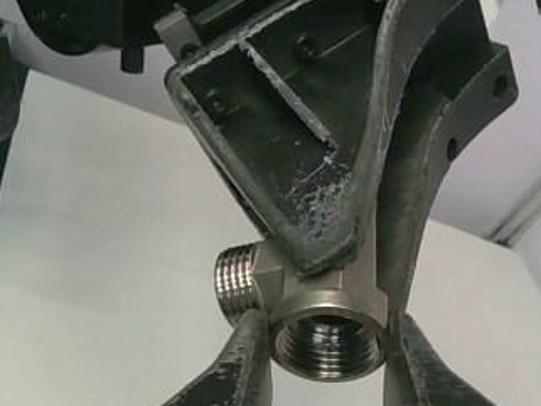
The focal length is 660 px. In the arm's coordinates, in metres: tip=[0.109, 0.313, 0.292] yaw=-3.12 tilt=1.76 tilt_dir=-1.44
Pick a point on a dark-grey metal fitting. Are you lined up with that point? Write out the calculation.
Dark-grey metal fitting: at (329, 319)
Where the gripper would land if lowered vertically: (332, 326)
Offset right in the picture ~ -0.004 m
Offset up in the picture ~ -0.006 m
Picture right, in the arm's axes = (cos(yaw), sin(yaw)) = (cos(-3.12), sin(-3.12)) = (-1.000, -0.022)
Picture up, in the arm's axes = (-sin(yaw), cos(yaw)) = (0.022, -1.000)
Move = offset right * picture right + offset up * picture up = -0.004 * (-1.000, -0.022) + (-0.006) * (0.022, -1.000) = (0.004, 0.006) m
Target = tip + move = (0.109, 0.313) + (0.004, 0.006) = (0.113, 0.319) m
Length of the move = sqrt(0.004**2 + 0.006**2) = 0.007 m
Lined up (within 0.02 m)? 0.007 < 0.02, so yes
